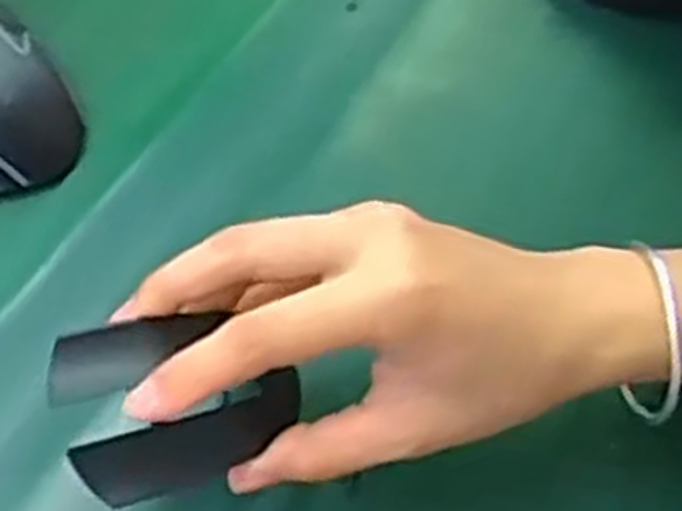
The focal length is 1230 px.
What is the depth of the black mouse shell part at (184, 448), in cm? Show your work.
Edge pixels: (83, 484), (301, 402)
Actual size ≈ 6.9 cm
Size in the image = √((301 − 83)² + (484 − 402)²) = 233 px
Depth = focal length × actual size ÷ size in the image = 1230 × 6.9 ÷ 233 = 36.4 cm
